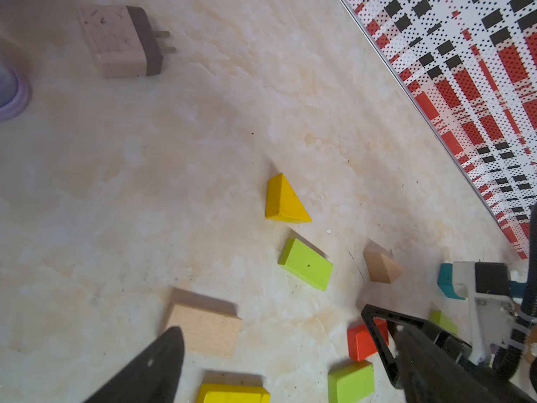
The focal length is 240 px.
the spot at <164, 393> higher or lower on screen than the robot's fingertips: Lower
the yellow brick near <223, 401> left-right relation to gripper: Left
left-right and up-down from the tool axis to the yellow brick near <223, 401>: Left by 5.3 cm and down by 13.1 cm
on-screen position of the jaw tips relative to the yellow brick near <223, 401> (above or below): Above
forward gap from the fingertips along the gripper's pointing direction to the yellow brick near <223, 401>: 4.3 cm
